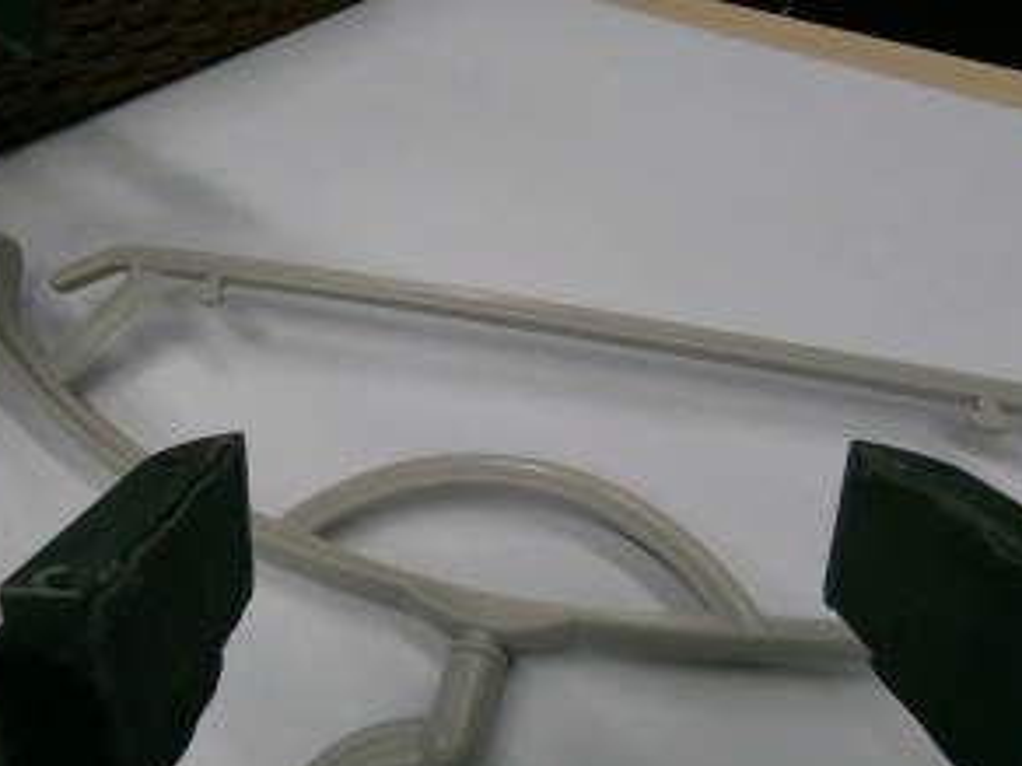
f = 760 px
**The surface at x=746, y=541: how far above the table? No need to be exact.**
Approx. 0 mm

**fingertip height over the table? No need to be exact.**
Approx. 83 mm

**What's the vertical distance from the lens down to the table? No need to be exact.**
Approx. 171 mm

